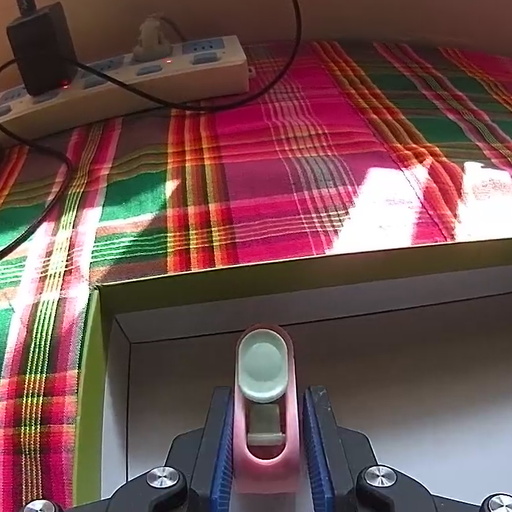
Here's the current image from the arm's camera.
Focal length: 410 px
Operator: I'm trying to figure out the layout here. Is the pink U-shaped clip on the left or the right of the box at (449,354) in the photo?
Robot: Left
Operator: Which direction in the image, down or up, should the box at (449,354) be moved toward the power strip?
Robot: Up
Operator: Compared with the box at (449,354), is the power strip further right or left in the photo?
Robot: Left
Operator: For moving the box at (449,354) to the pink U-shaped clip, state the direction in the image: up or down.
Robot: Down
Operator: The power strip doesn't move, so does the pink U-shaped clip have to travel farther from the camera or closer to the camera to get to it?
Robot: Farther
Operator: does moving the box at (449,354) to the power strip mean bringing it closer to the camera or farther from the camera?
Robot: Farther
